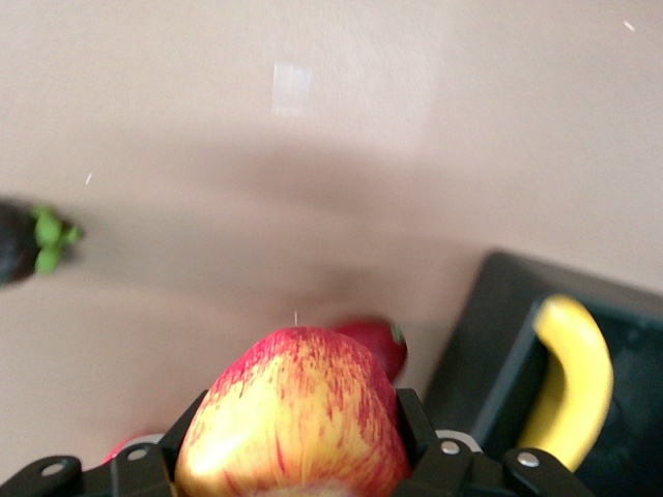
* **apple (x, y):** (295, 419)
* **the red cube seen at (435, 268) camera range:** Not in frame
